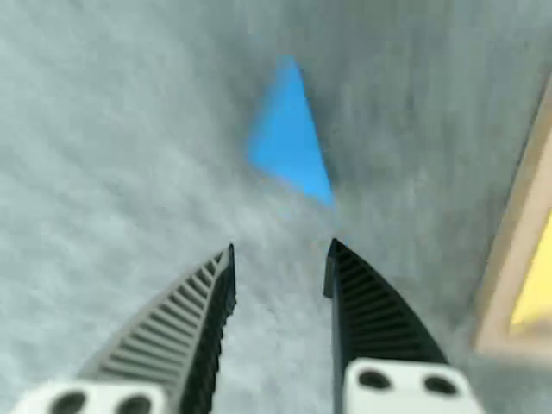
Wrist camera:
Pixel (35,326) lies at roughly 18 cm from the camera.
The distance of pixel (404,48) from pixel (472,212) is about 8 cm.
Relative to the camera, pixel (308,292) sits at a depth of 18 cm.
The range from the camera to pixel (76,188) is 16 cm.
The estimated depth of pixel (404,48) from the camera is 15 cm.
